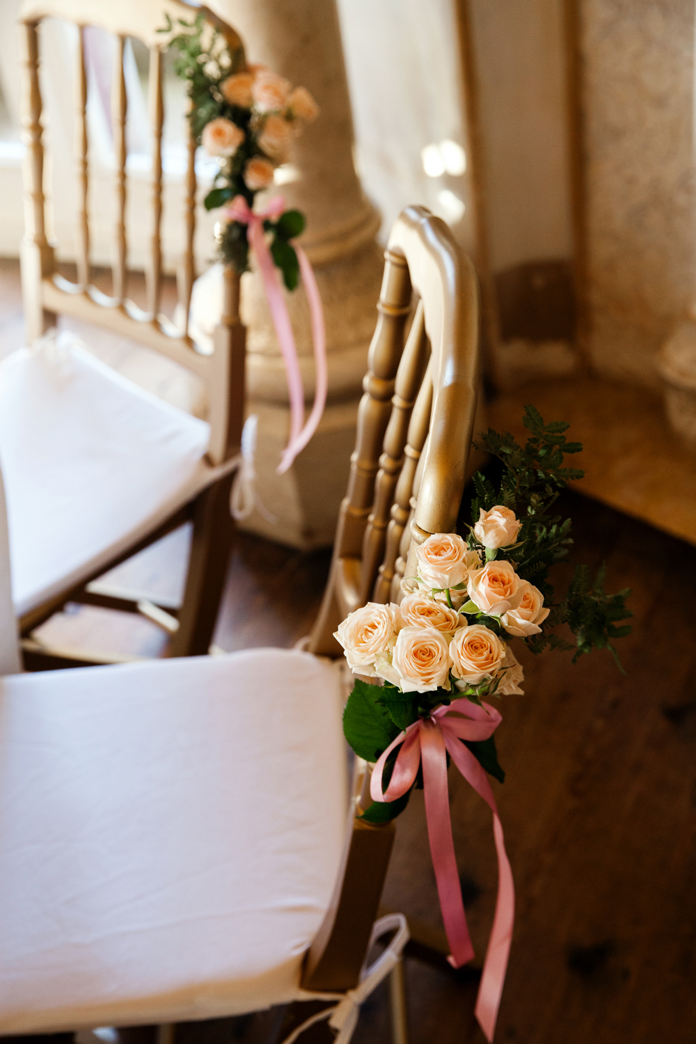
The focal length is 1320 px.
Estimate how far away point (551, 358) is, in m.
1.758
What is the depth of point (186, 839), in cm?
96.4
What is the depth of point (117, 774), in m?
1.000
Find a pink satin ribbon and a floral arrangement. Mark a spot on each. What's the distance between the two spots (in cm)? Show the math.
Pink satin ribbon: pixel (284, 325), depth ≈ 122.3 cm
Floral arrangement: pixel (477, 607), depth ≈ 74.6 cm
Gap in the image plane ≈ 26.5 cm
Depth gap = 122.3 - 74.6 = 47.7 cm
Distance = sqrt(gap in the image plane^2 + depth gap^2) = sqrt(26.5^2 + 47.7^2) = 54.6 cm
